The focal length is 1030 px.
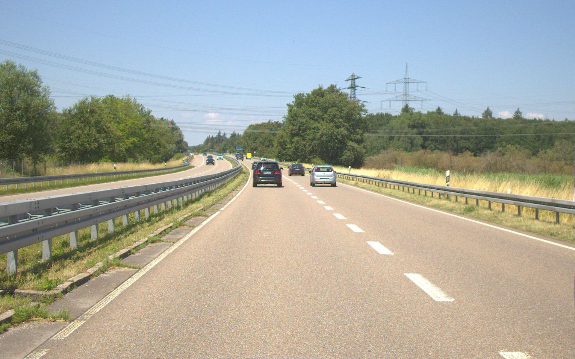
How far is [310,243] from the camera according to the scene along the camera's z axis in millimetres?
19097

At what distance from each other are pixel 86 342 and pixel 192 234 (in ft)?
41.3

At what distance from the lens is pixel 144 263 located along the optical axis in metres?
14.8

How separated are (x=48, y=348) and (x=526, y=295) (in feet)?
19.3

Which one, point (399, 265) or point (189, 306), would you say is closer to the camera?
point (189, 306)

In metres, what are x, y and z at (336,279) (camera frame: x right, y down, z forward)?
(0.66, 1.34, 13.31)

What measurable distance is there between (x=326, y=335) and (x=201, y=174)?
108 feet

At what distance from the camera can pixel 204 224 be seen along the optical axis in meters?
24.9

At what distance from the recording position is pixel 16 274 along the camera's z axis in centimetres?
1221

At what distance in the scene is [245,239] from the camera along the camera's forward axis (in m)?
19.9

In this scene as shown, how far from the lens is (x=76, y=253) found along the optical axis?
1587 centimetres

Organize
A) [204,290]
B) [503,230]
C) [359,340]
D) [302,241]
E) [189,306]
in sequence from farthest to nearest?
[503,230] → [302,241] → [204,290] → [189,306] → [359,340]

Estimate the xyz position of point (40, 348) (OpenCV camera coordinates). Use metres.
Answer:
(-1.98, 1.39, 8.31)

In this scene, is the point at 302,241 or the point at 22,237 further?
the point at 302,241

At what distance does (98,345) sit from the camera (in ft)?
27.7

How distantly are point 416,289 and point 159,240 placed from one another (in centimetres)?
809

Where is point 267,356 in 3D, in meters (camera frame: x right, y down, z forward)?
(-0.14, 1.40, 7.99)

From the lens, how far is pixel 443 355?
8.17 metres

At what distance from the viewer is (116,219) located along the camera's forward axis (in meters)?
21.2

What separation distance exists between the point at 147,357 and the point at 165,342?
67cm

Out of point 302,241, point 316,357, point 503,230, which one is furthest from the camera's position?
point 503,230

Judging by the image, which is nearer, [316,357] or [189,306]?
[316,357]

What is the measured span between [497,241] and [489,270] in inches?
224
